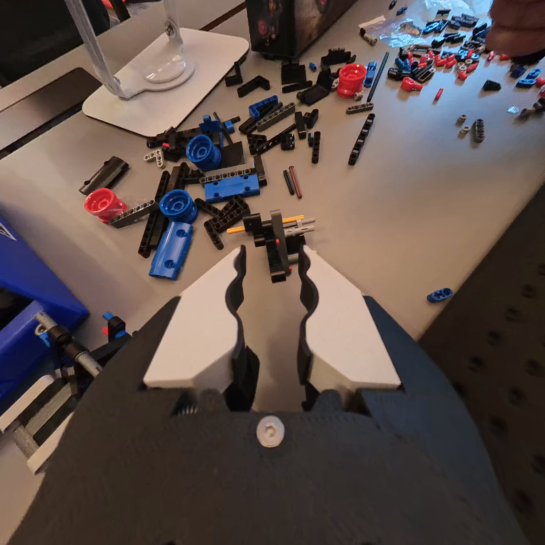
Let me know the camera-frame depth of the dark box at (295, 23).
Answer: Approximately 279 mm.
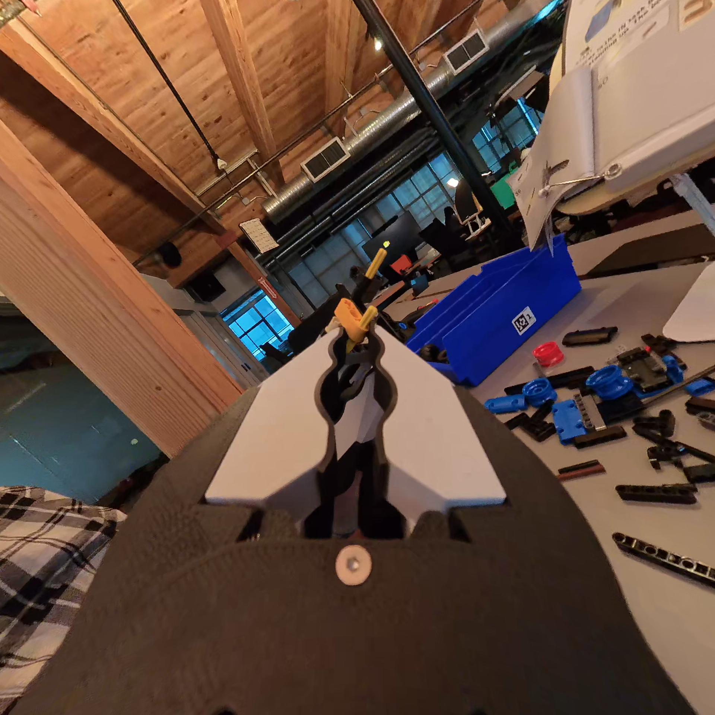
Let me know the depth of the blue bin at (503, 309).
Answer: Approximately 471 mm.
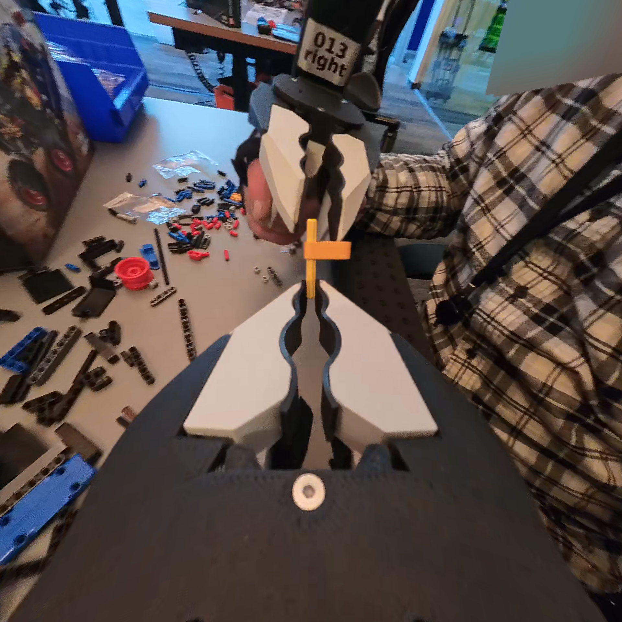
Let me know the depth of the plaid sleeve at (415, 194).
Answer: Approximately 348 mm.
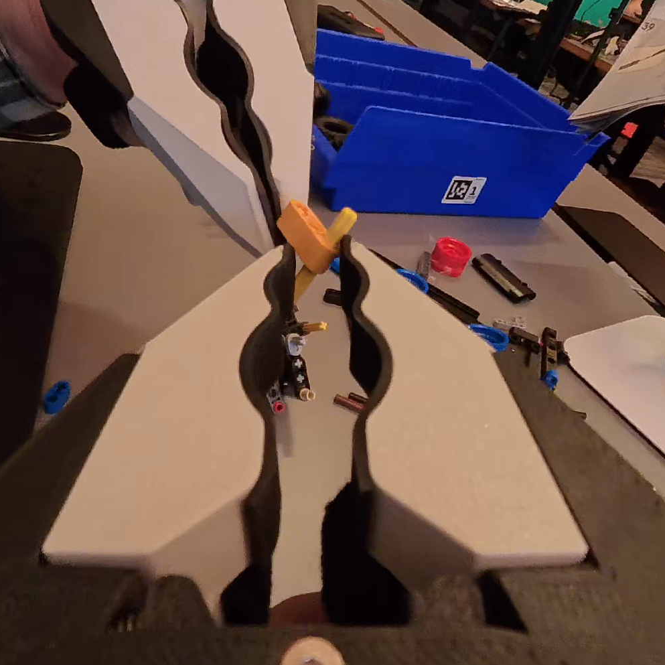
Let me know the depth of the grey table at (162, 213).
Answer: Approximately 405 mm.
